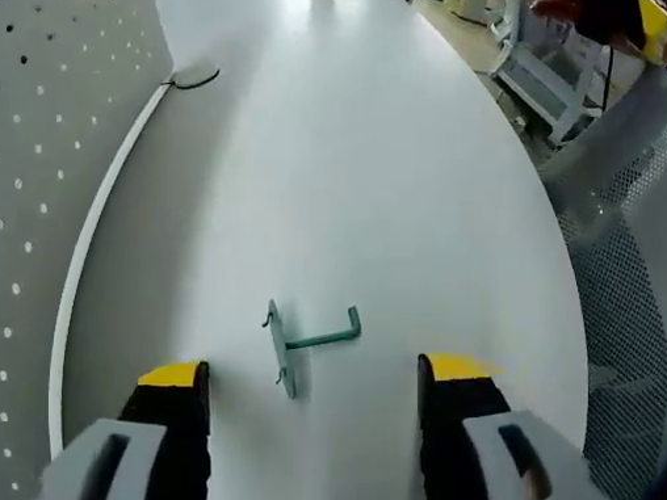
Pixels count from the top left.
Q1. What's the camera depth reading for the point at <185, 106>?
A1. 20.4 cm

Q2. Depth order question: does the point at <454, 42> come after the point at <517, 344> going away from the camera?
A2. yes

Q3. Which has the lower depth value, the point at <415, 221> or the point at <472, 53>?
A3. the point at <415, 221>

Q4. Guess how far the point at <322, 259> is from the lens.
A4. 14.8 cm

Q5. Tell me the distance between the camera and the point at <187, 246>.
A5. 14.6 cm

